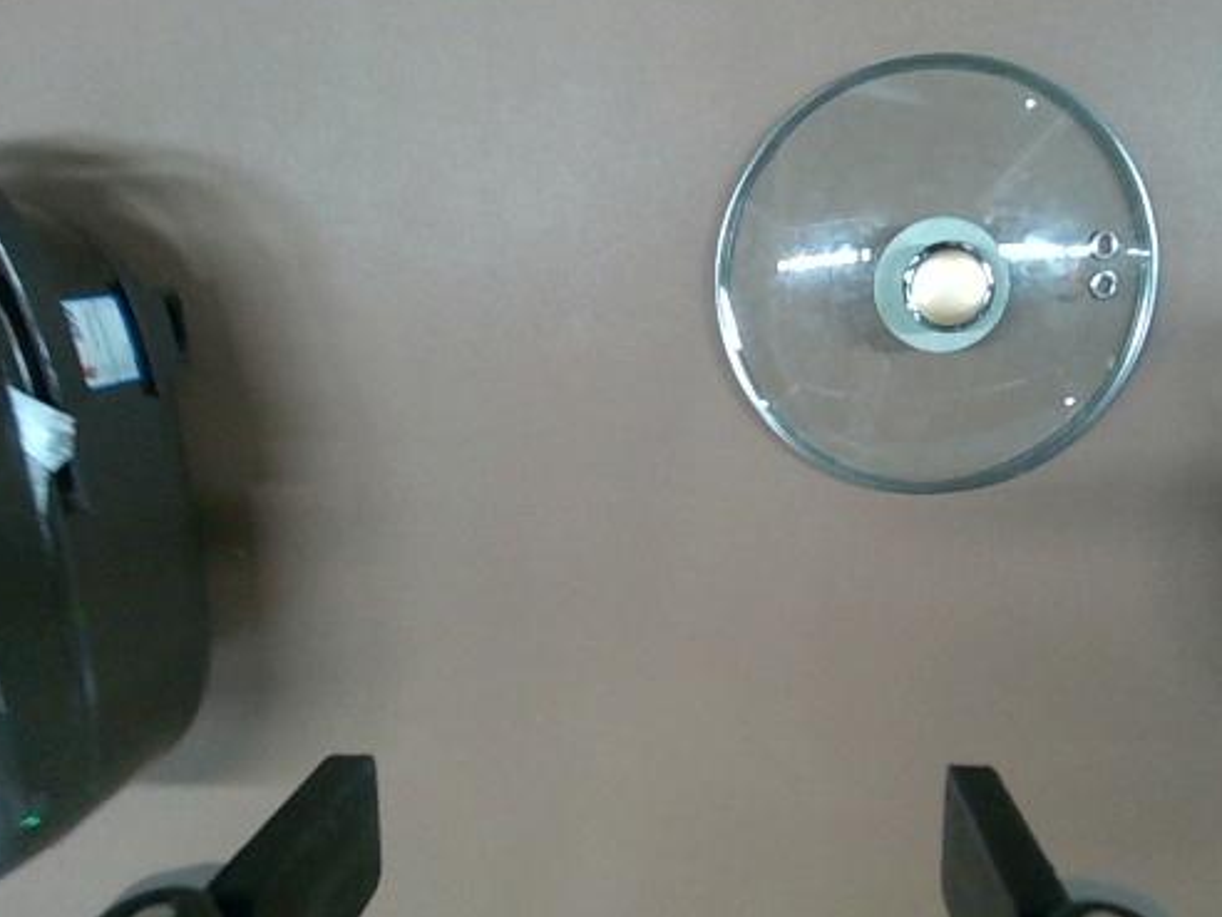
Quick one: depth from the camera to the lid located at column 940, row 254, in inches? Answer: Looks like 19.0 in.
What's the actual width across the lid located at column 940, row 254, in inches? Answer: Somewhere near 9.4 in.
